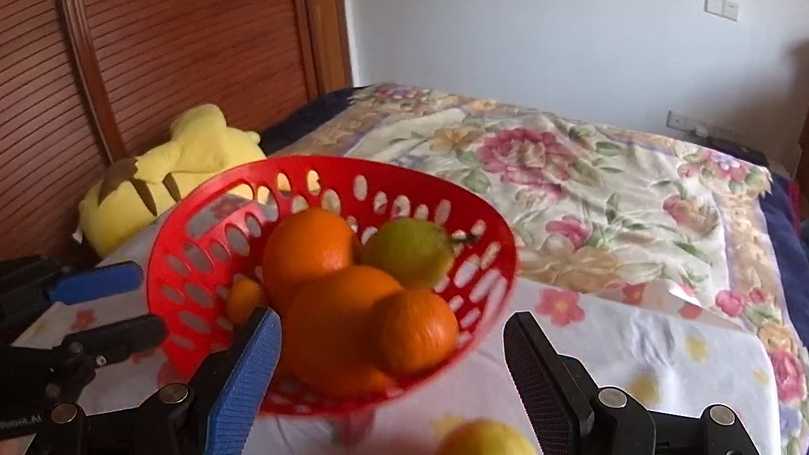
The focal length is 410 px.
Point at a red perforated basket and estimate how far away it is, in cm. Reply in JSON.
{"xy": [210, 242], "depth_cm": 29.8}
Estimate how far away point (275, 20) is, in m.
1.05
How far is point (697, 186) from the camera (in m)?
0.84
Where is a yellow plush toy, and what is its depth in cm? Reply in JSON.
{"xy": [140, 189], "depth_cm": 59.0}
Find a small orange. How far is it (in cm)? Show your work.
Location: (411, 325)
Edges: (376, 344), (454, 315)
Apparent size = √((454 - 376)² + (344 - 315)²) = 83 px
True size ≈ 3.7 cm
Distance = focal length × true size / apparent size = 410 × 3.7 / 83 = 18.3 cm
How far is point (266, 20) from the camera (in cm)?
102.0
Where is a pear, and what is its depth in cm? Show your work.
Location: (415, 251)
Edges: (377, 231), (448, 270)
Apparent size = √((448 - 377)² + (270 - 231)²) = 81 px
True size ≈ 5.6 cm
Distance = focal length × true size / apparent size = 410 × 5.6 / 81 = 28.3 cm
